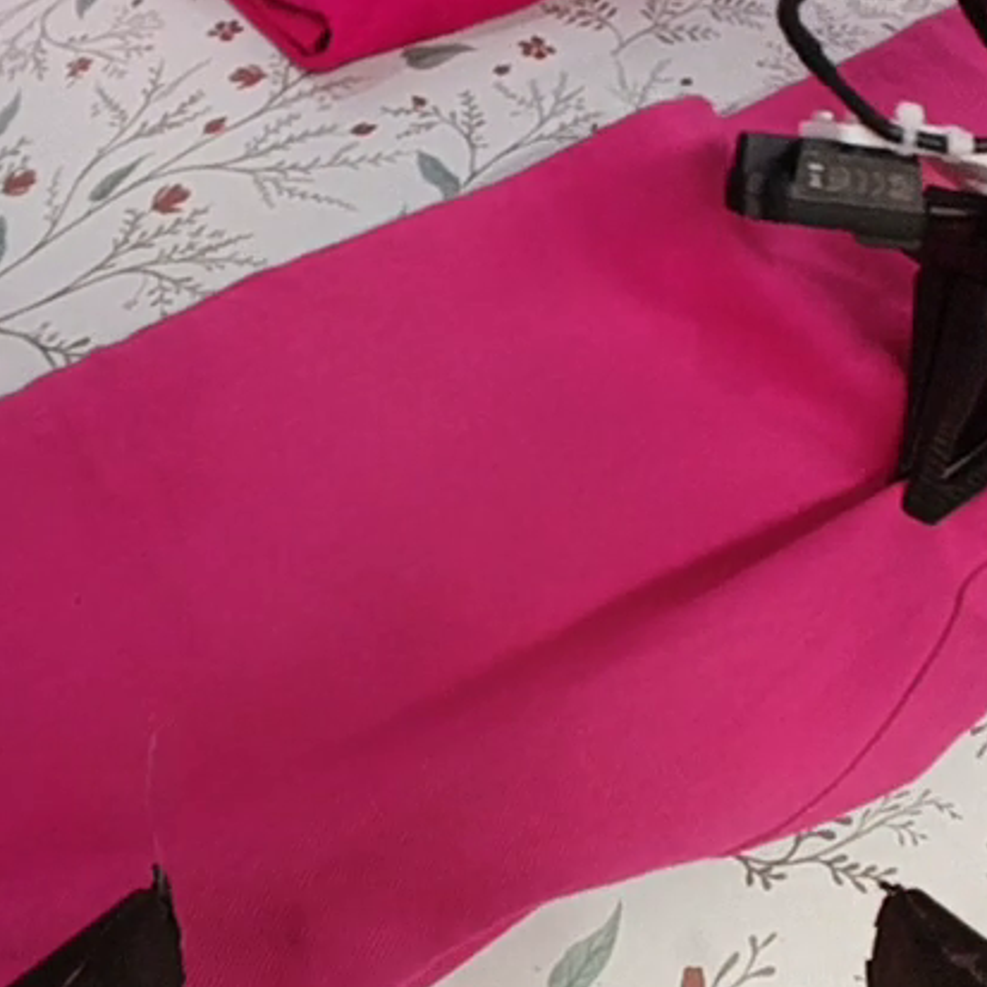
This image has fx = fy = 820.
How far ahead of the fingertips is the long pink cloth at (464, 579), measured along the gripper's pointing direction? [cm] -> approximately 14 cm
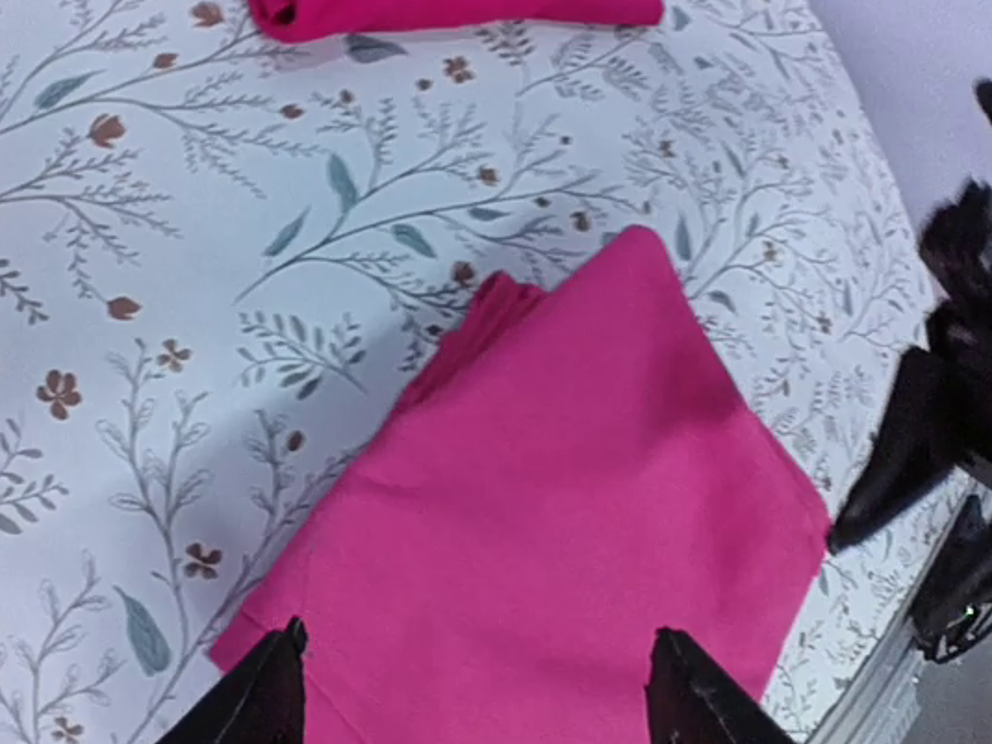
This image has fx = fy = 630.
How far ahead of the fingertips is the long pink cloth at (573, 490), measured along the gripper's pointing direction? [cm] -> approximately 13 cm
